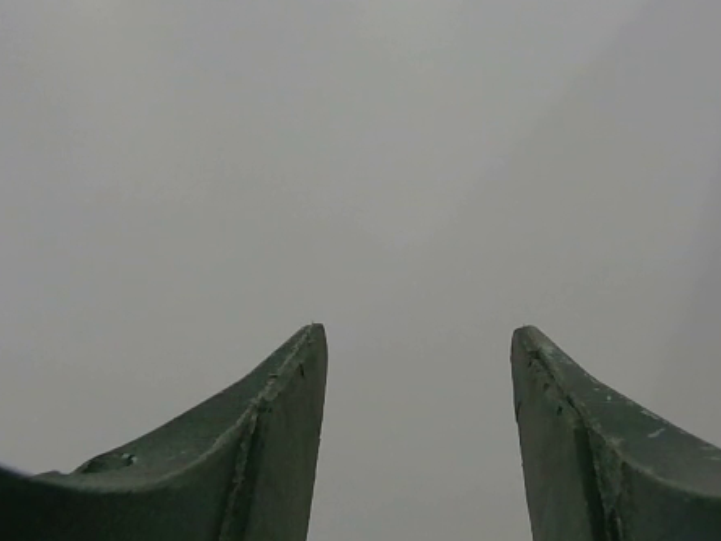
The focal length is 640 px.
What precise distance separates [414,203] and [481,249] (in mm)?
55

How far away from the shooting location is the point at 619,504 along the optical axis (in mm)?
68

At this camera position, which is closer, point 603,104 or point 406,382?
point 406,382

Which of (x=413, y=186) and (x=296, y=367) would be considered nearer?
(x=296, y=367)

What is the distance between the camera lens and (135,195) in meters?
0.411

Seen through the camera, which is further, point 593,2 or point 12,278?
point 593,2

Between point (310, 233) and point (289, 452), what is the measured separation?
1.029ft

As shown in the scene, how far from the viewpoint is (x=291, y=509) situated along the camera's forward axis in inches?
4.45

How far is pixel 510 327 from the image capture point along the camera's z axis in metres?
0.417

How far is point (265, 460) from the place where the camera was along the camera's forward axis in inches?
3.67

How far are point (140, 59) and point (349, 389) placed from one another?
0.260m

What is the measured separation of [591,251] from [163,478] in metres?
0.415

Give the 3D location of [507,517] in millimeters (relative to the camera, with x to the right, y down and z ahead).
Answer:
(92, 154, 389)

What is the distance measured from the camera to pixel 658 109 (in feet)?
1.539

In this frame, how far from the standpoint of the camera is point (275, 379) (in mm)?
110

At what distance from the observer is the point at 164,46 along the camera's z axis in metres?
0.440

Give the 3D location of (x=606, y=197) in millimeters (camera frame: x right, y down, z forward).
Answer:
(179, -53, 447)

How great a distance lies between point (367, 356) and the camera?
40.3 cm

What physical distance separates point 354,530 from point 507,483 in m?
0.099

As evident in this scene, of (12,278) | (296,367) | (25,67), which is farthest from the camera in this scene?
(25,67)

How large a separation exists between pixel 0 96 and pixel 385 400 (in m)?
0.310

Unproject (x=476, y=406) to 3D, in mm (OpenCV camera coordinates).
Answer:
(75, 87, 403)

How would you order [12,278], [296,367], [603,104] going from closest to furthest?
1. [296,367]
2. [12,278]
3. [603,104]
